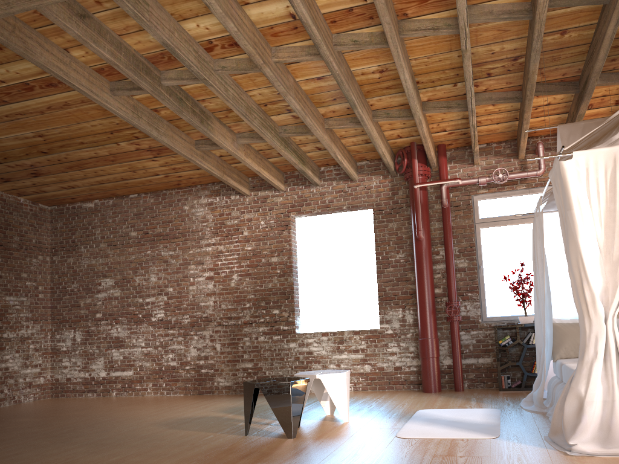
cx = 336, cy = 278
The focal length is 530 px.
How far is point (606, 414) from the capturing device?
361 centimetres

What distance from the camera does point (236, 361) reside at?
325 inches

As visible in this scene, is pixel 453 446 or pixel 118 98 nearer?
pixel 453 446

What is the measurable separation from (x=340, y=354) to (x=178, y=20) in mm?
4897

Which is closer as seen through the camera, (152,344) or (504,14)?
(504,14)

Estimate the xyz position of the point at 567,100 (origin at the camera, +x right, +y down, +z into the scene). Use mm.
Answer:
(2693, -2075, 6231)

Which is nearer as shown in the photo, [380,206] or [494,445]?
[494,445]

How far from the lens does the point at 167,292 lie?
8.71 metres

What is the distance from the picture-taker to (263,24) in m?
4.56

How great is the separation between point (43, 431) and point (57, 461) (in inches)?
70.9

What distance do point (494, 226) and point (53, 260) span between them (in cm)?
747

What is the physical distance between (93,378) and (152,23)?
663 centimetres

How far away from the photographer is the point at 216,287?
8.46 metres

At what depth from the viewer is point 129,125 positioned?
6390 millimetres

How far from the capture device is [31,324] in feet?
29.4

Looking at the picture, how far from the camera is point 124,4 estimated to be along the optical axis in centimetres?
385

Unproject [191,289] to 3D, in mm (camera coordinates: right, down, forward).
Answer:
(-2330, 187, 8586)

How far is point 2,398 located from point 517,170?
8444mm

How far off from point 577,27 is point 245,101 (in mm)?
3281

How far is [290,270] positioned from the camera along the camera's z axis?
813cm

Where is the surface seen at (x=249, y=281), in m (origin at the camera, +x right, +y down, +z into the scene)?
(-1.35, 0.06, 8.30)

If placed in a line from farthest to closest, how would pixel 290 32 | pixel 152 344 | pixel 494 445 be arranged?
pixel 152 344, pixel 290 32, pixel 494 445

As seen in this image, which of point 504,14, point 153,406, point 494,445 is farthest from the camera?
point 153,406
